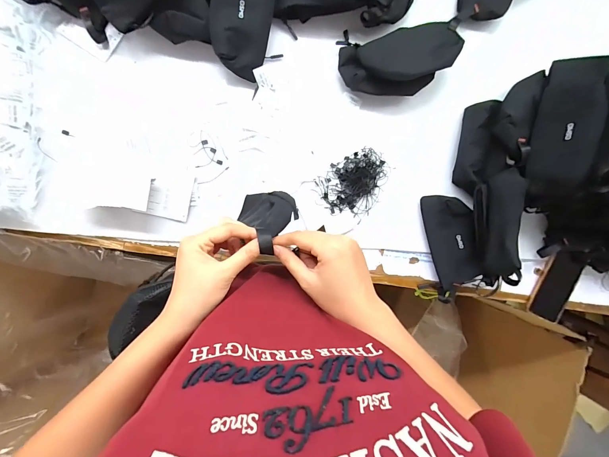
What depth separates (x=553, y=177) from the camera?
471 mm

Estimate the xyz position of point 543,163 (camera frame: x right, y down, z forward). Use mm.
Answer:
(412, -112, 483)

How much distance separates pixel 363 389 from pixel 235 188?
1.389 feet

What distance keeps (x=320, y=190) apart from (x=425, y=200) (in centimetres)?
20.8

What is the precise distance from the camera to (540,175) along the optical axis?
0.490 metres

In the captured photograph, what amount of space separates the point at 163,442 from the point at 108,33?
0.638 metres

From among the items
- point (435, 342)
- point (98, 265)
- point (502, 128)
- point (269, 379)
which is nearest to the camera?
point (269, 379)

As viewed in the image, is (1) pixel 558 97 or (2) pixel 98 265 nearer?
(1) pixel 558 97

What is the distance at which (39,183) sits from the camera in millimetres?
478

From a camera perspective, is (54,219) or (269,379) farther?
(54,219)

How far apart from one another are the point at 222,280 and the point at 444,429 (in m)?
0.214

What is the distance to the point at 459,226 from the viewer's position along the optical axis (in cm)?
54.5

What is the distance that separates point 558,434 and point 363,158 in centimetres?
109.7

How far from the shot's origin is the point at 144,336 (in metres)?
0.277

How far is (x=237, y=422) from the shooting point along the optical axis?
16.3cm

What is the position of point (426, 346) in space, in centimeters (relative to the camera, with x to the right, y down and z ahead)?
(46.5, 45.0, 108.5)

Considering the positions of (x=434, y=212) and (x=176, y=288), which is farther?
(x=434, y=212)

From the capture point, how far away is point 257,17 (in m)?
0.477

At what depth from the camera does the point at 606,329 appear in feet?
3.753

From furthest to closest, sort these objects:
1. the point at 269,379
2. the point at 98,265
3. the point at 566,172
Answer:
the point at 98,265, the point at 566,172, the point at 269,379

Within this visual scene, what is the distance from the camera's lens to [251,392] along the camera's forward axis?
181mm

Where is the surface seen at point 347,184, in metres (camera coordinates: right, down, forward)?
(0.083, -0.085, 0.546)

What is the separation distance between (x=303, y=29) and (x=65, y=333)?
1.177 meters
